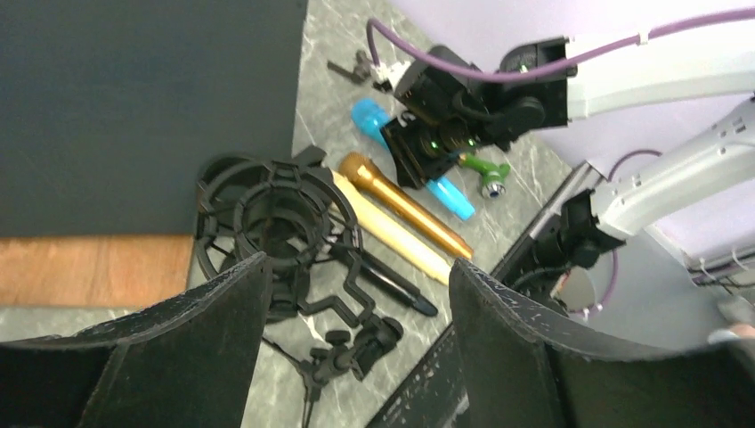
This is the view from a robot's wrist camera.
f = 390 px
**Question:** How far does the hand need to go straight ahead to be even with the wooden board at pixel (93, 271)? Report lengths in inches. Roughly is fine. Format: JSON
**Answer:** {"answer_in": 5}

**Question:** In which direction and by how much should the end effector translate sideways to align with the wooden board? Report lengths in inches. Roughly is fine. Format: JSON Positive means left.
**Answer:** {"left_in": 12}

